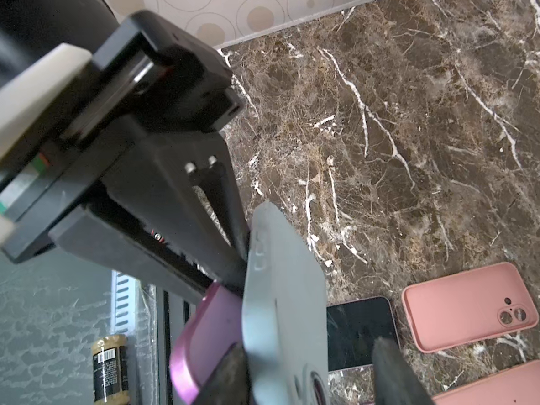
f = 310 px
distance camera the phone case at <471, 305>
A rough figure will do. Tell me briefly.
Its depth is about 38 cm.

hmm, the phone case at <471, 305>... left of my hand or right? Tell me briefly.
Confirmed: right.

